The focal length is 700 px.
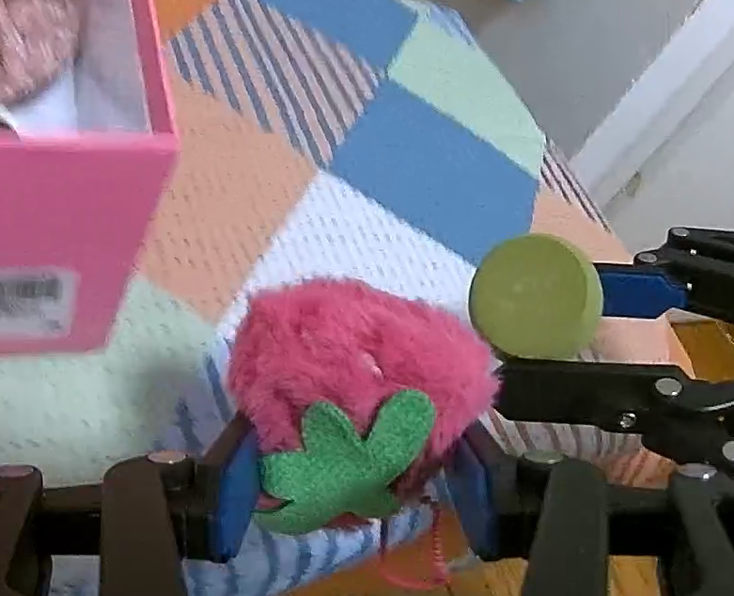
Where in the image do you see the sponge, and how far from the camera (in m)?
[536,296], 0.197 m

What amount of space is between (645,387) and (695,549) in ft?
0.339

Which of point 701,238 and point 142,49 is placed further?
point 701,238

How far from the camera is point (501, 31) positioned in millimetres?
1072

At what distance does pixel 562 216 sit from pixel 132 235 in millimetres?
320

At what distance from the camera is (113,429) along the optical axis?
0.232 meters

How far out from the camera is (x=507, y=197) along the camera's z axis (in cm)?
42.8

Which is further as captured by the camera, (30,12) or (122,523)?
(30,12)

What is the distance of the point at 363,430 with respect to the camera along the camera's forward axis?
14.3cm

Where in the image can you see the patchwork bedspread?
[369,134]

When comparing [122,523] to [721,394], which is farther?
[721,394]

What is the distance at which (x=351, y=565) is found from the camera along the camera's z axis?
24.6 cm

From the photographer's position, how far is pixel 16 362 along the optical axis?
0.226 meters

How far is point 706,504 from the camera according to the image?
3.46 inches

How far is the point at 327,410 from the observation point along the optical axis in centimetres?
14.0

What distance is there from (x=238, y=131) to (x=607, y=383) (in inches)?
9.72

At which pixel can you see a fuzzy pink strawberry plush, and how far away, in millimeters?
[355,379], 142 millimeters

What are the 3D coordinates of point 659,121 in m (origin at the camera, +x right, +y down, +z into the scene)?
(0.430, -0.254, 0.945)

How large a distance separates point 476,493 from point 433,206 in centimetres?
27.9

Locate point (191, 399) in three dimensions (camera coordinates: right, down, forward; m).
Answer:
(-0.065, 0.038, 0.254)
